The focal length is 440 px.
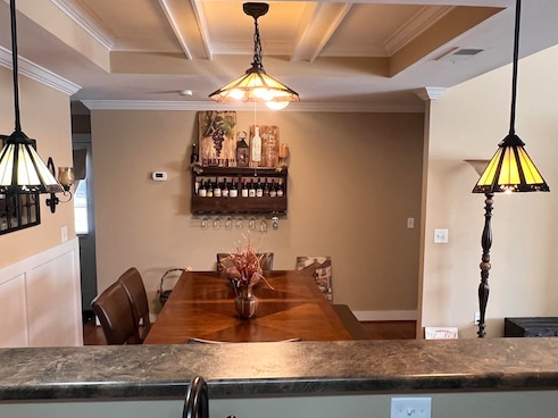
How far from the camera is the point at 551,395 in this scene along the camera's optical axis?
1.16 m

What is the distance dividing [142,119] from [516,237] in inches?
146

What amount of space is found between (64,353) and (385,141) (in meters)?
4.18

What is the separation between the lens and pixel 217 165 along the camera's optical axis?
460cm

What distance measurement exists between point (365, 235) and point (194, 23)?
3022 mm

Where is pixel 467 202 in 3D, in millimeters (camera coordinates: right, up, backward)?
(1556, 50, -3630)

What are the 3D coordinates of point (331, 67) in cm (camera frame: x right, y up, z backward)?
(40, 108, -336)

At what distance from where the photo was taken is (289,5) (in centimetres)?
253

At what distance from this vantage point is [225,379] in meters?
1.07

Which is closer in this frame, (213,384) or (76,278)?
(213,384)

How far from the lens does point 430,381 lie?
3.63ft

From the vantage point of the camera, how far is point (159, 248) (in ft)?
15.4

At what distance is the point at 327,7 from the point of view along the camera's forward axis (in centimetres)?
244

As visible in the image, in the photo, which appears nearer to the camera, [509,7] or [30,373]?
[30,373]

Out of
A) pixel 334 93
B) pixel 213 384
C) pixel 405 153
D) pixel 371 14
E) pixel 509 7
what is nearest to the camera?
pixel 213 384

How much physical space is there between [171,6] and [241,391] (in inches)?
83.4

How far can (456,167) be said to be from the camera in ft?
11.8

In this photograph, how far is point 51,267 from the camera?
10.9ft

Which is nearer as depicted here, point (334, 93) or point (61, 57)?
point (61, 57)

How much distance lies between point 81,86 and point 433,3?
9.56 ft

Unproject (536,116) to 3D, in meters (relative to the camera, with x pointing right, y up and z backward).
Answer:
(2.08, 0.74, -3.56)

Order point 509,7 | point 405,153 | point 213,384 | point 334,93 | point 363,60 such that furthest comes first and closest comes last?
point 405,153 > point 334,93 > point 363,60 > point 509,7 > point 213,384

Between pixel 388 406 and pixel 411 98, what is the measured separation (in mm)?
3719
